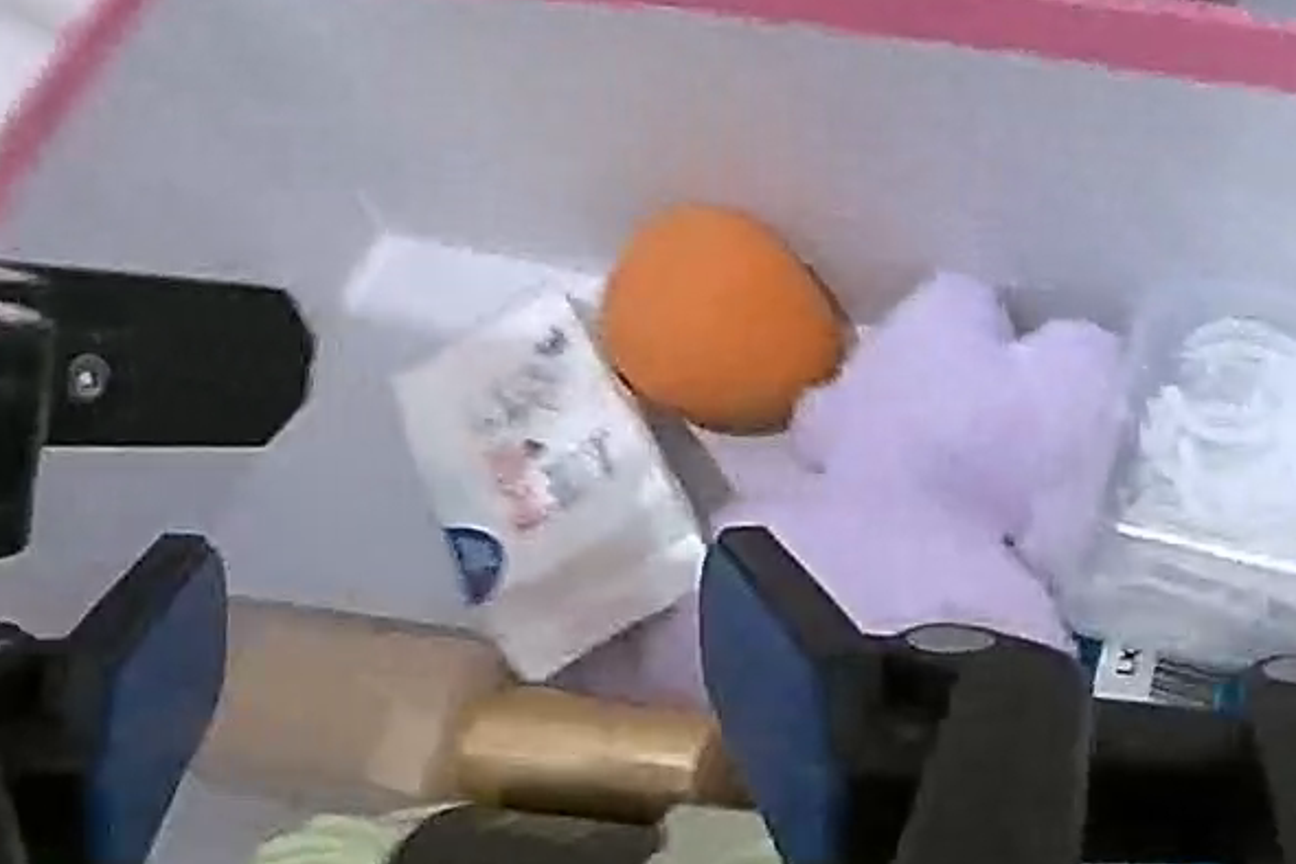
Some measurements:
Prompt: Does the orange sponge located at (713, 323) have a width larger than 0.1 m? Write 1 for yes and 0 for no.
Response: 0

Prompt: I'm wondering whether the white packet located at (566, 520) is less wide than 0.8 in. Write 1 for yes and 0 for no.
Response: 0

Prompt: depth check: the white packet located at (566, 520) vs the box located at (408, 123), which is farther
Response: box

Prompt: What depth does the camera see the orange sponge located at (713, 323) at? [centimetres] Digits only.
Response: 30.1

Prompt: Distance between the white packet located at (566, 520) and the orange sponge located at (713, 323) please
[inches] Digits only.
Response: 1.9

